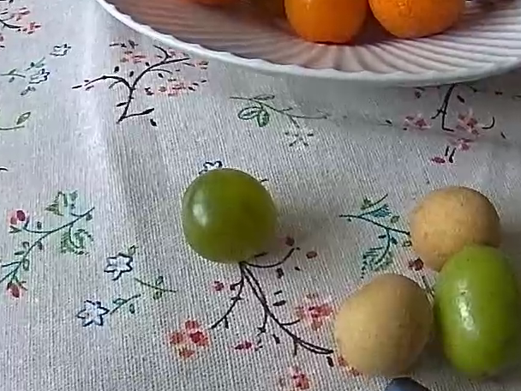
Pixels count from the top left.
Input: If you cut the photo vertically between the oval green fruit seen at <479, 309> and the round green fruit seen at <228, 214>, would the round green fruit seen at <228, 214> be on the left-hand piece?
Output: yes
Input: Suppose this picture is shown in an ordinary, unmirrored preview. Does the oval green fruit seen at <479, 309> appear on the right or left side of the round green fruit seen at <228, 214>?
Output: right
